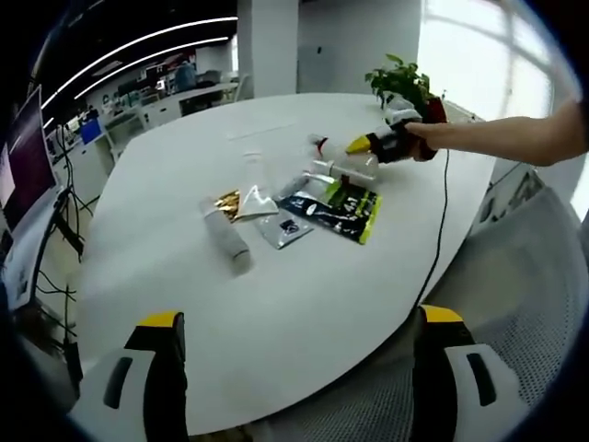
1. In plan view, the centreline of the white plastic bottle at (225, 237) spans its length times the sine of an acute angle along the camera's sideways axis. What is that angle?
Around 42°.
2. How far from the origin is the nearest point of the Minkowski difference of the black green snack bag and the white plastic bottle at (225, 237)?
Around 9 cm.
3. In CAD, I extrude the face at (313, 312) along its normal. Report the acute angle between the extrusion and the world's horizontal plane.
Around 90°.
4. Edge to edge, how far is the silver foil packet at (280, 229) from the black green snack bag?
Around 1 cm.
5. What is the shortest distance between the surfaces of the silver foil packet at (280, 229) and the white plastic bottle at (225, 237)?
Around 3 cm.
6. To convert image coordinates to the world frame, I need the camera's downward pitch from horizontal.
Around 46°.
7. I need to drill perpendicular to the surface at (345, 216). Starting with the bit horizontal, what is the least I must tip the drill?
Around 88°.
